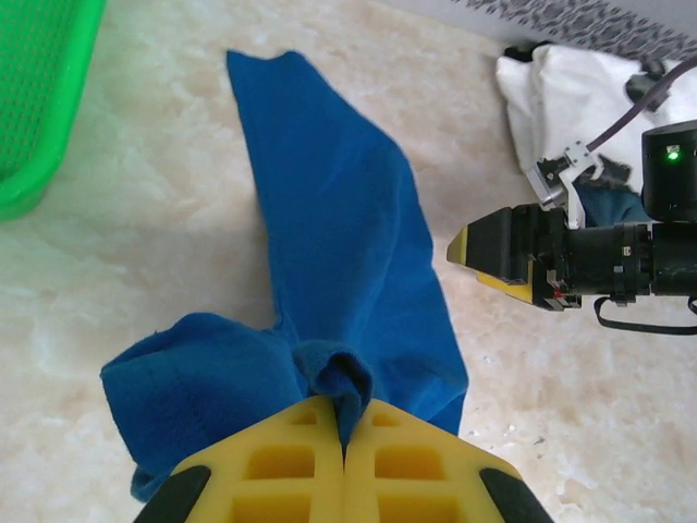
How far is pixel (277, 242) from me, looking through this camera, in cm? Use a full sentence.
The estimated depth of pixel (277, 242) from the camera is 40.9cm.
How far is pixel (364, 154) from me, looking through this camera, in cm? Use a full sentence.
In camera coordinates, pixel (364, 154) has a depth of 47.1cm.
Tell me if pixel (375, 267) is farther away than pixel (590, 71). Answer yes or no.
no
